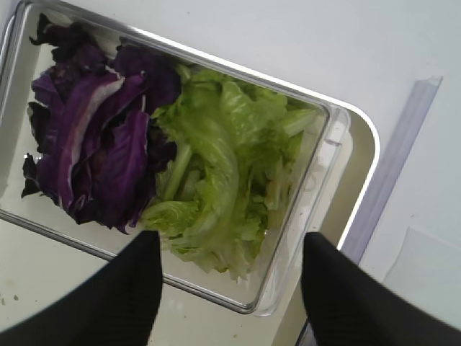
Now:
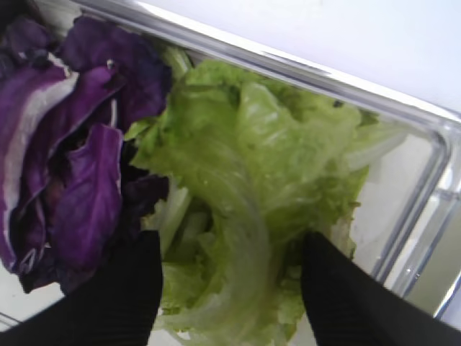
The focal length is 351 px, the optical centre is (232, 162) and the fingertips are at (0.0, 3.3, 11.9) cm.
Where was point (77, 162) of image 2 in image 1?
[118, 134]
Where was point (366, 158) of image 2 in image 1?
[295, 128]
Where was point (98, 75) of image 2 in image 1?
[134, 80]
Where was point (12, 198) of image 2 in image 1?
[75, 156]
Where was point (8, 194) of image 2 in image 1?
[73, 153]
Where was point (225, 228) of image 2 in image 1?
[212, 175]
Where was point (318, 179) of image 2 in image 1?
[263, 129]
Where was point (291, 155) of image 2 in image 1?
[248, 116]
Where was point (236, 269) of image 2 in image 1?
[220, 202]
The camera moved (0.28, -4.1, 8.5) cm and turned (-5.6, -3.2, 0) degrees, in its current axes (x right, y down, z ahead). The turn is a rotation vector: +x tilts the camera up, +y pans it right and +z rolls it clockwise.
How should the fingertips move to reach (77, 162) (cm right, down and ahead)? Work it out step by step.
Match in image 1: (118, 134)
Lens distortion: small
Corrected for the turn = (118, 134) rotated by (5.6, 3.2, 0) degrees = (138, 100)
Shift in y = 100 - 162 = -62 px
Pixels from centre = 100 - 162 = -62 px
Depth = (focal length · move down - pixels from centre · move ahead) / shift = (351 · (-4.1) - (-62) · 8.5) / (-62) = (-1439.1 - (-527)) / (-62) = -912.1 / (-62) = 14.7 cm
Right of the camera = (x - centre x) · depth / focal length = (77 - 232) · 14.7 / 351 = -6.5 cm
Down from the camera = (y - centre y) · depth / focal length = (162 - 162) · 14.7 / 351 = 0.0 cm
From the fingertips = (right, down, depth) - fingertips = (-6.5, 0.0, 14.7) - (0.0, 3.3, 11.9) = (-6.5, -3.3, 2.8) cm
Would the fingertips close on that exact spot? no
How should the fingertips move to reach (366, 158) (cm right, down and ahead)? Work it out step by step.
Match in image 1: (295, 128)
Lens distortion: small
Corrected for the turn = (295, 128) rotated by (5.6, 3.2, 0) degrees = (317, 92)
Shift in y = 92 - 158 = -66 px
Pixels from centre = 92 - 162 = -70 px
Depth = (focal length · move down - pixels from centre · move ahead) / shift = (351 · (-4.1) - (-70) · 8.5) / (-66) = (-1439.1 - (-595)) / (-66) = -844.1 / (-66) = 12.8 cm
Right of the camera = (x - centre x) · depth / focal length = (366 - 232) · 12.8 / 351 = 4.9 cm
Down from the camera = (y - centre y) · depth / focal length = (158 - 162) · 12.8 / 351 = -0.1 cm
From the fingertips = (right, down, depth) - fingertips = (4.9, -0.1, 12.8) - (0.0, 3.3, 11.9) = (4.9, -3.4, 0.9) cm
Would the fingertips close on that exact spot? no
